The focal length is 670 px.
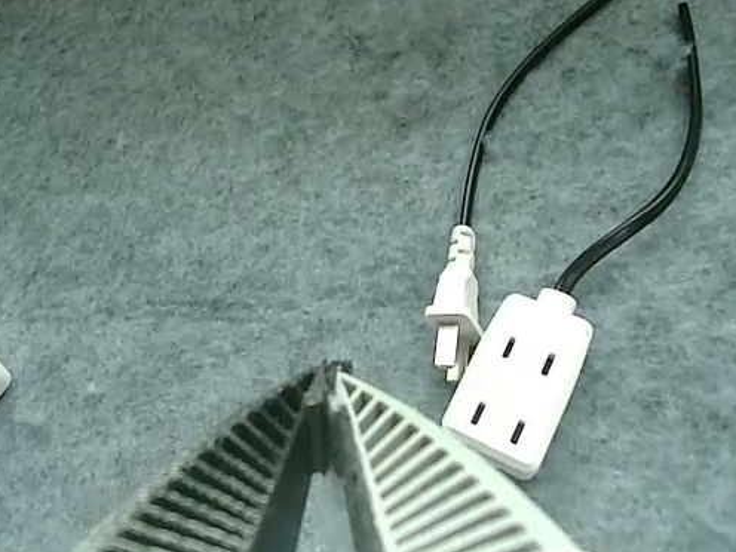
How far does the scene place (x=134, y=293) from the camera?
25.8 centimetres

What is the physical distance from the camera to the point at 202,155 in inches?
10.88

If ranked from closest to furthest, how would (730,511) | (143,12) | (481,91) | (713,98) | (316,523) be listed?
(730,511)
(316,523)
(713,98)
(481,91)
(143,12)

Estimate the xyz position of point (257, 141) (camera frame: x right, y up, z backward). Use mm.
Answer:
(-45, 55, -272)

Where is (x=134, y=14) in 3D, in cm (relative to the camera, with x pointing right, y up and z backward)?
(-11.1, 12.5, -31.9)

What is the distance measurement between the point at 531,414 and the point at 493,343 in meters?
0.023

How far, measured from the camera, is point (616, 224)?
22.4 centimetres

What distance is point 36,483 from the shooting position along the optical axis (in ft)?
0.779

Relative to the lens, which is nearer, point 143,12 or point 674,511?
point 674,511

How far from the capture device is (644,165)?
0.230 m

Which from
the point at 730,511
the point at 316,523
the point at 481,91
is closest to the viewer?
the point at 730,511

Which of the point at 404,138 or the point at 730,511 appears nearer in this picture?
the point at 730,511

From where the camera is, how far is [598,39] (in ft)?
0.832

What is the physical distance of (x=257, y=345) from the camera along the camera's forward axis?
23.8 centimetres

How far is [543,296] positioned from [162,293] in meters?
0.141

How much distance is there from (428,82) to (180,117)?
0.107 meters

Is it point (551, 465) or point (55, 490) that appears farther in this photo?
point (55, 490)

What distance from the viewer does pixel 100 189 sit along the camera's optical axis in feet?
0.926

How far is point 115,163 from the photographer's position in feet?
0.938

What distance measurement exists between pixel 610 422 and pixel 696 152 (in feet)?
0.304

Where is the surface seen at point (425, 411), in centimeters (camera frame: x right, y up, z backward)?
(1.8, -4.4, -21.5)

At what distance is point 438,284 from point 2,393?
17.4 centimetres

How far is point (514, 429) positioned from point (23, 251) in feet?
0.702
